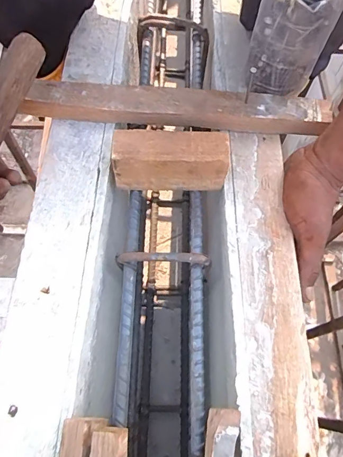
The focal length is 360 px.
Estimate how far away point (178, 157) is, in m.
0.32
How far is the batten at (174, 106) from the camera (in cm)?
35.4
